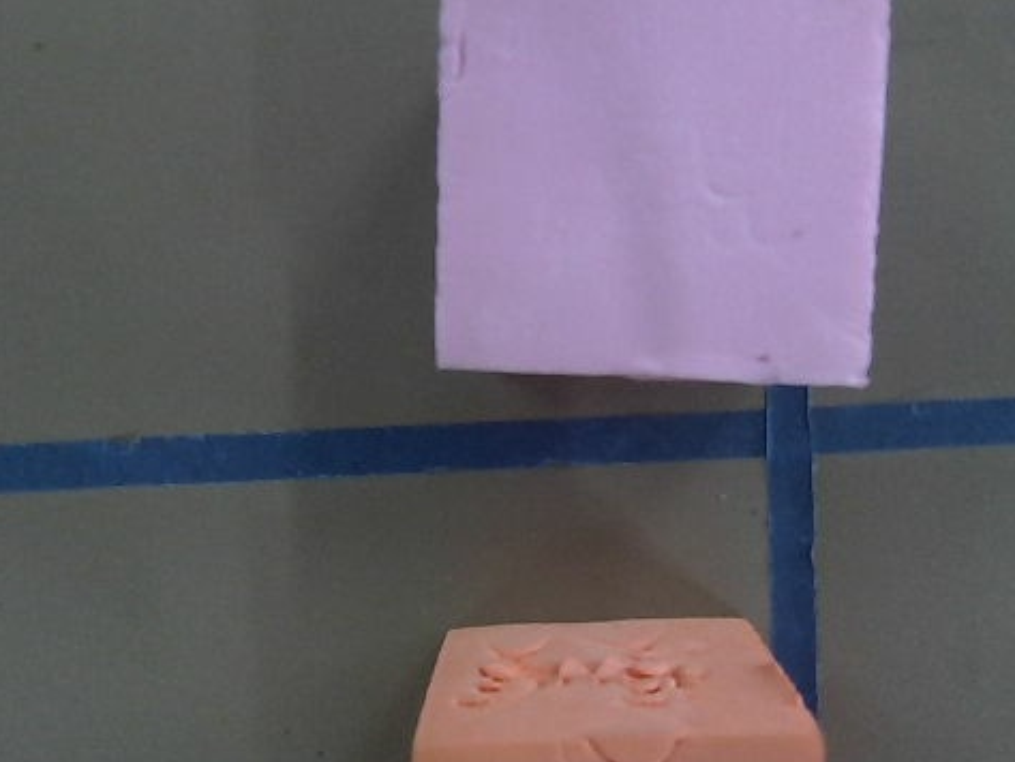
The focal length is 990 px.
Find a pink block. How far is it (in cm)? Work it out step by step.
Position in the image: (664, 108)
Opposite edges: (439, 149), (878, 168)
Size in pixels = √((878 - 439)² + (168 - 149)²) = 439 px
Physical size ≈ 6.1 cm
Distance = focal length × physical size / size in pixels = 990 × 6.1 / 439 = 13.8 cm
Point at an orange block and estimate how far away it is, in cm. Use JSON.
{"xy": [622, 760], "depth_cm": 14.7}
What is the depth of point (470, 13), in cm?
13.5
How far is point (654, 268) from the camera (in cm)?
13.9
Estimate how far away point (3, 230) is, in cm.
19.3
